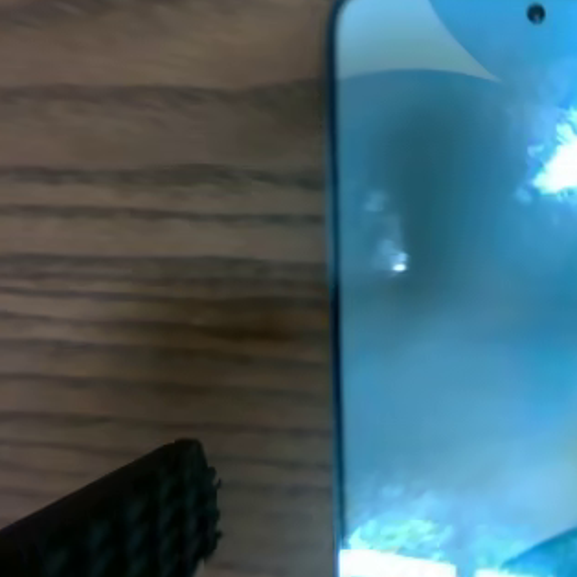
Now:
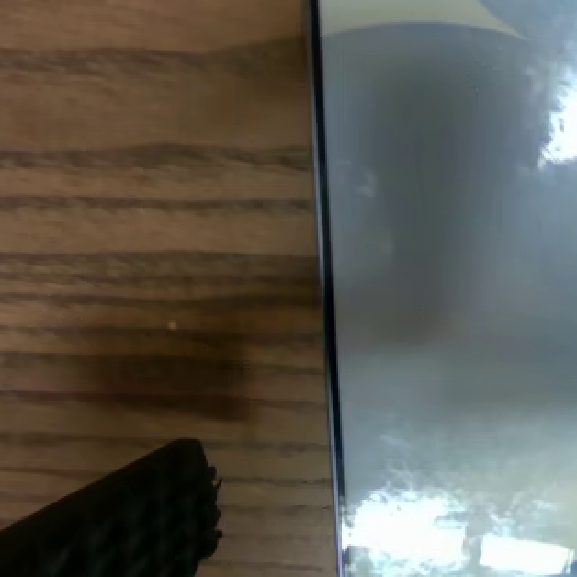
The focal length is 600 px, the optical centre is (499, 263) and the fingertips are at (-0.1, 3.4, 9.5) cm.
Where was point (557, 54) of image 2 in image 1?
[533, 98]
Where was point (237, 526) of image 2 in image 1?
[248, 504]
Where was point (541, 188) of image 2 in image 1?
[518, 207]
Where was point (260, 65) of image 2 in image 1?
[283, 101]
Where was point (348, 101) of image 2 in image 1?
[358, 133]
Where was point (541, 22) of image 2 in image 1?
[519, 72]
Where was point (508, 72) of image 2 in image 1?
[492, 112]
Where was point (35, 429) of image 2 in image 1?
[73, 410]
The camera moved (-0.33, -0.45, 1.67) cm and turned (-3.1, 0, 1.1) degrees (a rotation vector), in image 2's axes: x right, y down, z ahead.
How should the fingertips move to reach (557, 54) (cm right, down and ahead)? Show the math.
Match in image 1: (533, 98)
Lens distortion: small
Corrected for the turn = (533, 98) rotated by (3.1, 0, -1.1) degrees = (530, 62)
Disparity in x = 530 - 557 = -27 px
Pixels from centre = 530 - 499 = 31 px
Depth = (focal length * move right - pixels from centre * move ahead) / disparity = (600 * (-0.33) - 31 * 1.67) / (-27) = (-198 - 51.77) / (-27) = -249.77 / (-27) = 9.3 cm
Right of the camera = (x - centre x) * depth / focal length = (557 - 499) * 9.3 / 600 = 0.9 cm
Down from the camera = (y - centre y) * depth / focal length = (54 - 263) * 9.3 / 600 = -3.2 cm
Offset = (right, down, depth) - fingertips = (0.9, -3.2, 9.3) - (-0.1, 3.4, 9.5) = (1.0, -6.6, -0.2) cm
Between the fingers? no
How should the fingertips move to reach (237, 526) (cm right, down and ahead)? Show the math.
Match in image 1: (248, 504)
Lens distortion: small
Corrected for the turn = (248, 504) rotated by (3.1, 0, -1.1) degrees = (257, 472)
Disparity in y = 472 - 526 = -54 px
Pixels from centre = 472 - 263 = 209 px
Depth = (focal length * move down - pixels from centre * move ahead) / disparity = (600 * (-0.45) - 209 * 1.67) / (-54) = (-270 - 349.03) / (-54) = -619.03 / (-54) = 11.5 cm
Right of the camera = (x - centre x) * depth / focal length = (237 - 499) * 11.5 / 600 = -5.0 cm
Down from the camera = (y - centre y) * depth / focal length = (526 - 263) * 11.5 / 600 = 5.0 cm
Offset = (right, down, depth) - fingertips = (-5.0, 5.0, 11.5) - (-0.1, 3.4, 9.5) = (-4.9, 1.6, 2.0) cm
Between the fingers? no
